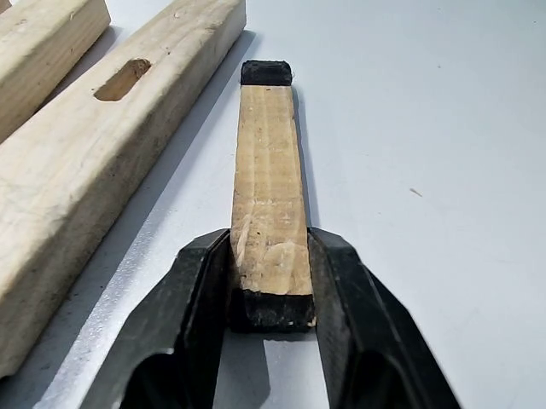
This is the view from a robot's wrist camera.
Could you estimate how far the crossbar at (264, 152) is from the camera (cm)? 11.8 cm
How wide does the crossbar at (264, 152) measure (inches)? 1.1 in
